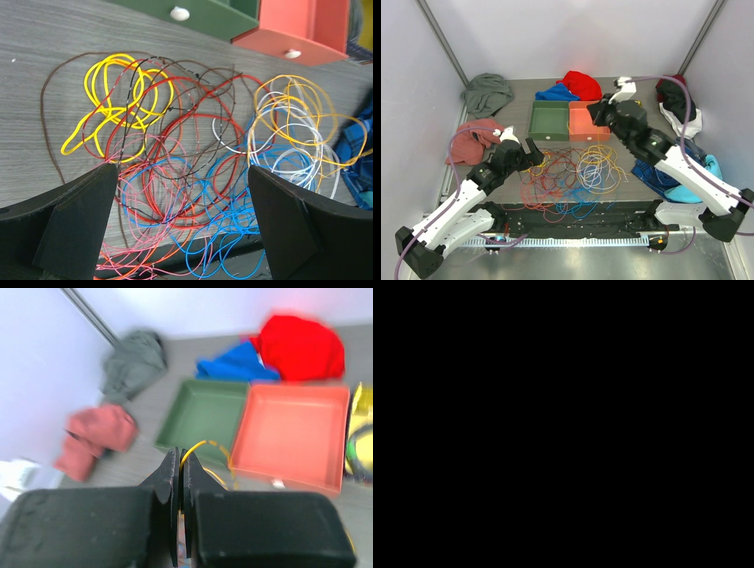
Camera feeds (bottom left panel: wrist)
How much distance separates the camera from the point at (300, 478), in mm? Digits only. 432
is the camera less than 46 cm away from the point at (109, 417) no
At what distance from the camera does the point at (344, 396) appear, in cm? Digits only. 42
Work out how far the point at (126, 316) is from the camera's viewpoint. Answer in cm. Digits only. 76
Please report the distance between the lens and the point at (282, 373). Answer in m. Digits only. 0.51
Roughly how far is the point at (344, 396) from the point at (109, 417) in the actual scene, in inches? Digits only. 22
